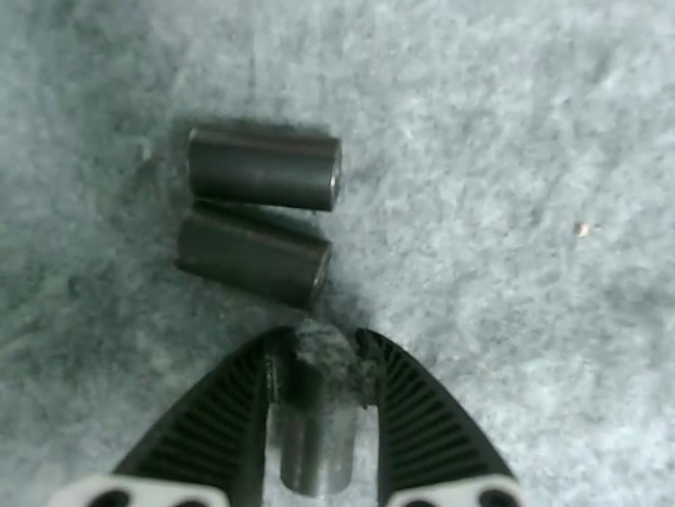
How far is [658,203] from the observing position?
0.118 metres

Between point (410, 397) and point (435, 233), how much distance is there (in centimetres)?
4.1

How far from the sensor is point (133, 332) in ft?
0.387

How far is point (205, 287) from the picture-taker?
0.387 ft

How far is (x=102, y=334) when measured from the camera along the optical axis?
0.387 feet

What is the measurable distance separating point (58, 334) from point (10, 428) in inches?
1.05

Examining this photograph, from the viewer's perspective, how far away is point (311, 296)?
106 millimetres

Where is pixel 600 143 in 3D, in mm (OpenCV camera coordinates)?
(62, -27, 118)

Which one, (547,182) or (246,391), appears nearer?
(246,391)

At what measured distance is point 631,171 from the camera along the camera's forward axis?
118 millimetres

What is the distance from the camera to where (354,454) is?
0.387 feet

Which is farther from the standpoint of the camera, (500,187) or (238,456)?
(500,187)

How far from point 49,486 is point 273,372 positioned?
0.067m

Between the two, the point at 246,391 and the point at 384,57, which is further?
the point at 384,57

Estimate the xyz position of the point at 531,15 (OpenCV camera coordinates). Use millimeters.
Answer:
(45, -59, 118)

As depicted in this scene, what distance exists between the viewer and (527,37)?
0.118 meters

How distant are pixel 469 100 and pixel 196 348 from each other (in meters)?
0.091
